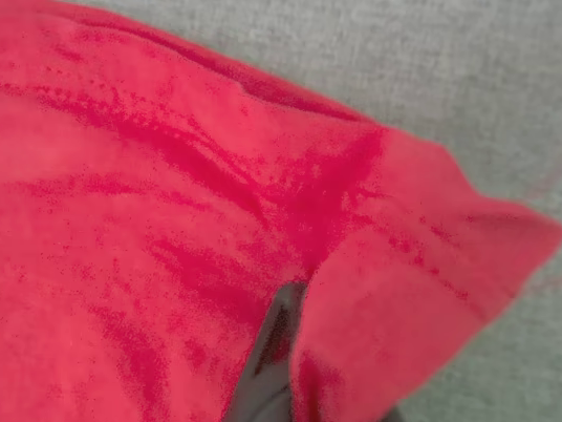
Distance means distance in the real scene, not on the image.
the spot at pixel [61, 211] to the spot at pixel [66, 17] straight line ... 2 inches
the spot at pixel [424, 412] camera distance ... 5 inches
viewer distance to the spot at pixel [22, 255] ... 5 inches
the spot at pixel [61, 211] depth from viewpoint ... 5 inches
